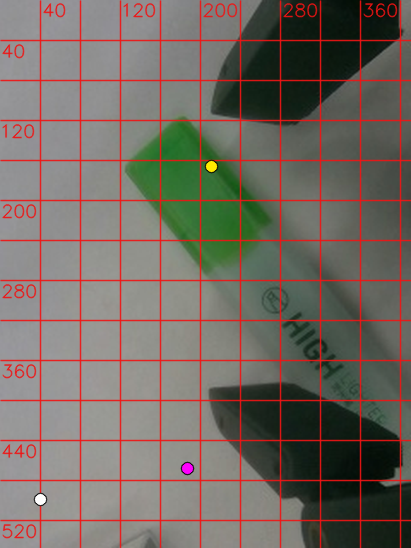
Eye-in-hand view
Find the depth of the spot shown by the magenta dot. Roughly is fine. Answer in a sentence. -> The camera is separated from the spot shown by the magenta dot by 120 mm.
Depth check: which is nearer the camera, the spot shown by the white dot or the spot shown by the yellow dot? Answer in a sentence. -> When the spot shown by the white dot and the spot shown by the yellow dot are compared by distance to the camera, the closer is the spot shown by the yellow dot.
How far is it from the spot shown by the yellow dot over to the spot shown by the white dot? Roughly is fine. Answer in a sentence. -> Between the spot shown by the yellow dot and the spot shown by the white dot, the distance is 128 mm.
